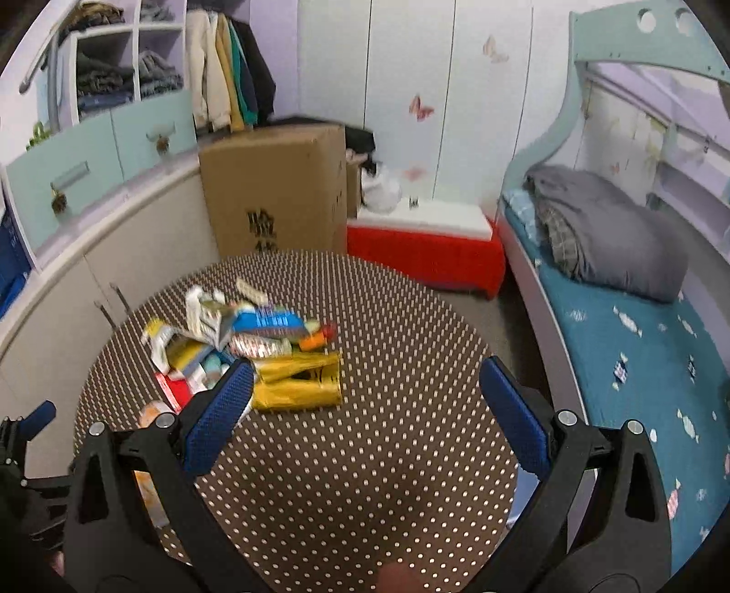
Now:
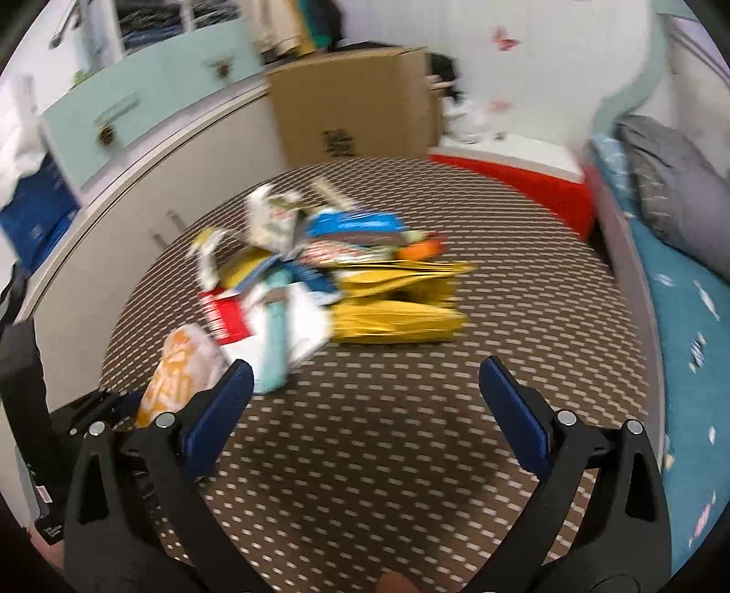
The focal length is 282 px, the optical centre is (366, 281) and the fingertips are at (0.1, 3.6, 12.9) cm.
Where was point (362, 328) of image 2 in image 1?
[272, 401]
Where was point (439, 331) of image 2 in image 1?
[327, 401]
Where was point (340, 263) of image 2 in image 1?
[256, 355]
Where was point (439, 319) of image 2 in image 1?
[325, 392]
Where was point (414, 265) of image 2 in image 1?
[306, 356]
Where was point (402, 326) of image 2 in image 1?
[301, 398]
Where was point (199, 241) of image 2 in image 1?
[151, 330]
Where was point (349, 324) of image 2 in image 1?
[264, 398]
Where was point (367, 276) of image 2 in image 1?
[273, 366]
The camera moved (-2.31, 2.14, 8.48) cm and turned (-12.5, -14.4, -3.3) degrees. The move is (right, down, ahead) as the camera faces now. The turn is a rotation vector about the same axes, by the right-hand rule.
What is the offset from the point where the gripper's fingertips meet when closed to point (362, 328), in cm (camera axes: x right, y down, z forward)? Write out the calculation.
Match in image 1: (272, 401)
Lens distortion: too large to triangulate
Depth ≈ 16.7 cm
Right of the camera = (x − centre x) × depth / focal length = (362 − 366) × 16.7 / 282 = -0.2 cm
Down from the camera = (y − centre y) × depth / focal length = (328 − 281) × 16.7 / 282 = 2.8 cm
Offset = (right, down, depth) − fingertips = (-0.2, 2.8, 16.7) − (0.1, 3.6, 12.9) = (-0.3, -0.8, 3.8) cm
Between the fingers? no
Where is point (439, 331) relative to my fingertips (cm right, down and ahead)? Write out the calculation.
Match in image 1: (327, 401)
Lens distortion: too large to triangulate
Depth ≈ 17.0 cm
Right of the camera ≈ 4.6 cm
Down from the camera ≈ 3.1 cm
Offset = (right, down, depth) − fingertips = (4.6, 3.1, 17.0) − (0.1, 3.6, 12.9) = (4.5, -0.5, 4.1) cm
Between the fingers? no
